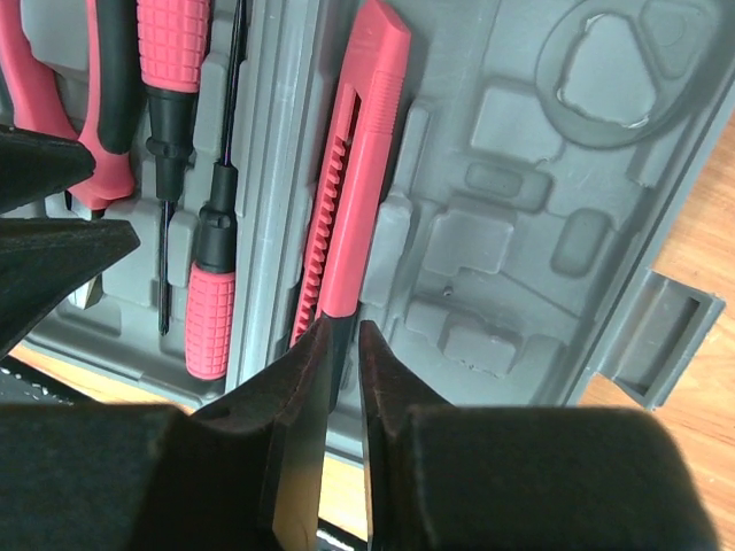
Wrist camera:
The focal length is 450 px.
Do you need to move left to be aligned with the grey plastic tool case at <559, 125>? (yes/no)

No.

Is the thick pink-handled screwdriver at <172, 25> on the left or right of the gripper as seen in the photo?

Left.

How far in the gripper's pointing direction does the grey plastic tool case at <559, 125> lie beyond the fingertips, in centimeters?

Roughly 4.4cm.

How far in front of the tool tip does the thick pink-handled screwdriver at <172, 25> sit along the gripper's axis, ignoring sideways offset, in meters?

Roughly 0.073m.

